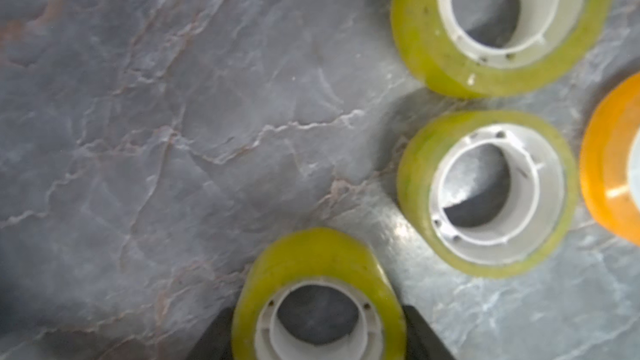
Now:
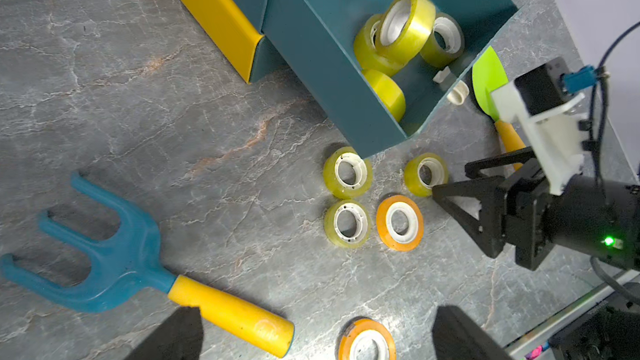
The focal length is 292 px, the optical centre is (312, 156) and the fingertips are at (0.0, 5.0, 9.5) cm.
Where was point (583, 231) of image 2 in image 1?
out of view
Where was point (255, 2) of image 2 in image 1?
out of view
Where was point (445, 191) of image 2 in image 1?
out of view
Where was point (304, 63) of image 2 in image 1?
out of view
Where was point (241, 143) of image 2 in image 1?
out of view
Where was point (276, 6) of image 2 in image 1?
out of view
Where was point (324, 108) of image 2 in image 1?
out of view
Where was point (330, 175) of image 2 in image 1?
[419, 17]
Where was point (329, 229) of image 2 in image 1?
[415, 213]
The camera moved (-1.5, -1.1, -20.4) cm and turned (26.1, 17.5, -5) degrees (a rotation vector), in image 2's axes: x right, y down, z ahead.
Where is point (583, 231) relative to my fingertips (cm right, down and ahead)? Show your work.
Match in image 1: out of view, so can't triangulate
Depth by eye ~ 20.8 cm
Right of the camera ~ 19.4 cm
Down from the camera ~ 5.0 cm
From the fingertips = (right, down, depth) - fingertips = (19.4, 5.0, 20.8) - (0.0, 5.0, 9.5) = (19.4, 0.0, 11.3) cm
Between the fingers? no
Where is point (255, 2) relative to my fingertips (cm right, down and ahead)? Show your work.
Match in image 1: out of view, so can't triangulate
Depth by eye ~ 20.0 cm
Right of the camera ~ -3.9 cm
Down from the camera ~ -9.9 cm
From the fingertips = (right, down, depth) - fingertips = (-3.9, -9.9, 20.0) - (0.0, 5.0, 9.5) = (-3.9, -14.9, 10.5) cm
Between the fingers? no
